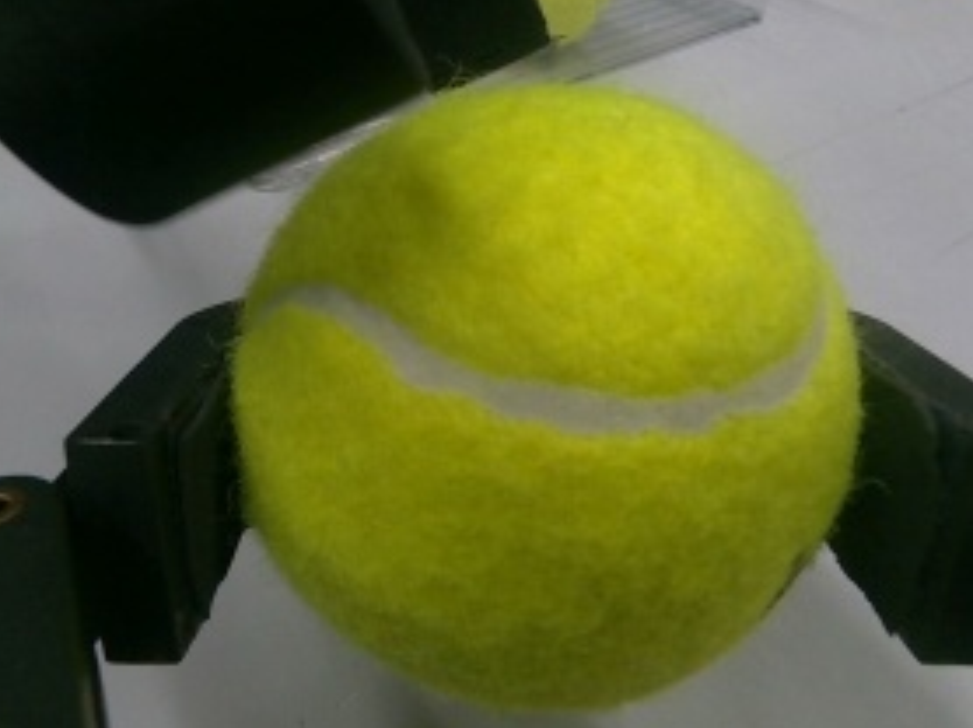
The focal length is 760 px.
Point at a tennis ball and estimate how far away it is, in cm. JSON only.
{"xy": [547, 369], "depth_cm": 5.1}
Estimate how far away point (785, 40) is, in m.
0.320
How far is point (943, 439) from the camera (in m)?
0.070
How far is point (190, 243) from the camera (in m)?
0.222
